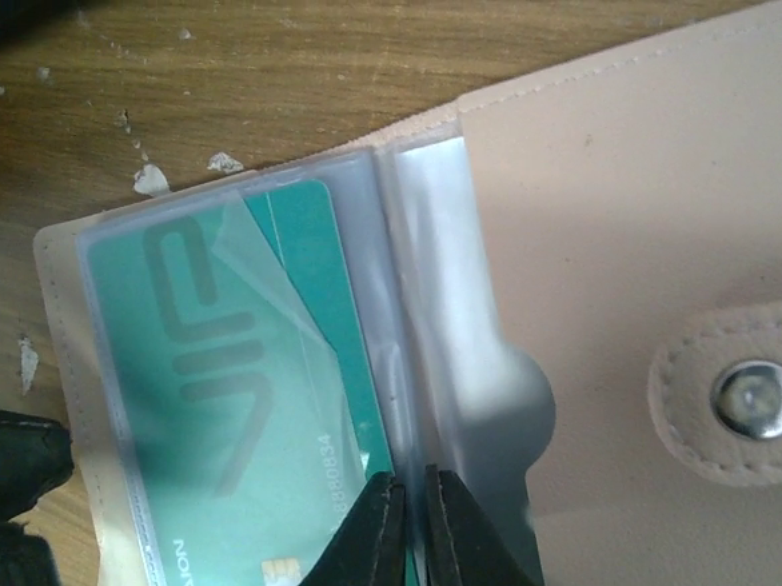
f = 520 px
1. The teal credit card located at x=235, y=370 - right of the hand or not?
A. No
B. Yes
A.
